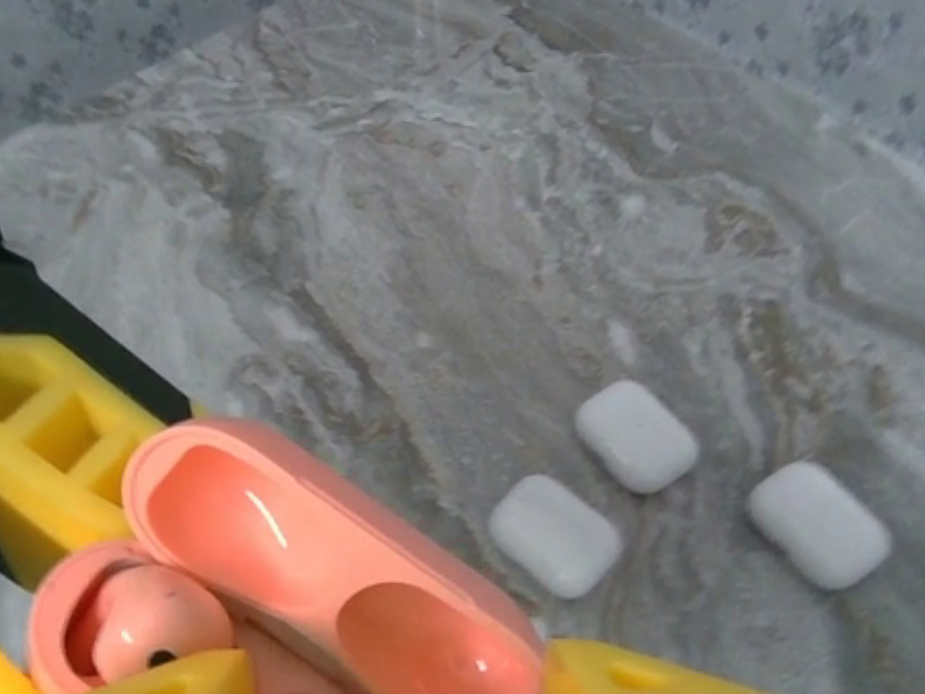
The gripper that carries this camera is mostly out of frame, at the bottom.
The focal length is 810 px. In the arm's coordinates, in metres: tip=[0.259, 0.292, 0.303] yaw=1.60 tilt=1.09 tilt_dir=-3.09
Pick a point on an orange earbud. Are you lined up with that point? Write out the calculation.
Orange earbud: pixel (149, 618)
Where the gripper would land if lowered vertically: (398, 686)
Error right in the image ≈ -0.028 m
Error up in the image ≈ 0.005 m
Image right, in the arm's axes = (cos(yaw), sin(yaw)) = (cos(1.60), sin(1.60)) = (-0.029, 1.000)
Image up, in the arm's axes = (-sin(yaw), cos(yaw)) = (-1.000, -0.029)
Move = error right × image right + error up × image up = -0.028 × (-0.029, 1.000) + 0.005 × (-1.000, -0.029) = (-0.004, -0.028) m
Target = tip + move = (0.259, 0.292) + (-0.004, -0.028) = (0.255, 0.264) m
Distance to move = √((-0.004)² + (-0.028)²) = 0.028 m
Lined up (within 0.02 m)? 0.028 ≥ 0.02, so no
